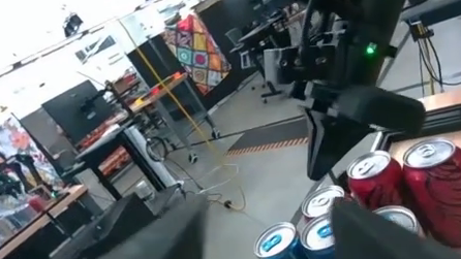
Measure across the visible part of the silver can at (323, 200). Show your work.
Actual size ≈ 5.5 cm
Endpoints: (302, 211), (343, 190)
Size in the image = √((343 - 302)² + (211 - 190)²) = 46 px
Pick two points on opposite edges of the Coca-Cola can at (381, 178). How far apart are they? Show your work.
Actual size ≈ 6.1 cm
Endpoints: (348, 185), (402, 175)
Size in the image = √((402 - 348)² + (185 - 175)²) = 55 px
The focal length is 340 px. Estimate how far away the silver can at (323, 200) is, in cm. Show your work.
Distance = focal length · actual size / size in the image = 340 · 5.5 / 46 = 40.7 cm
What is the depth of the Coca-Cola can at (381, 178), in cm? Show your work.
Distance = focal length · actual size / size in the image = 340 · 6.1 / 55 = 37.7 cm
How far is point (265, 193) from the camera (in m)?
2.72
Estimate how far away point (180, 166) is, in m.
4.36
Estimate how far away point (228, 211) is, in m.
2.80
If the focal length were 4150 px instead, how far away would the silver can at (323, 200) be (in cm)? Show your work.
Distance = focal length · actual size / size in the image = 4150 · 5.5 / 46 = 496.2 cm
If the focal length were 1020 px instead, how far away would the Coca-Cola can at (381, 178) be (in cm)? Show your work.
Distance = focal length · actual size / size in the image = 1020 · 6.1 / 55 = 113.1 cm
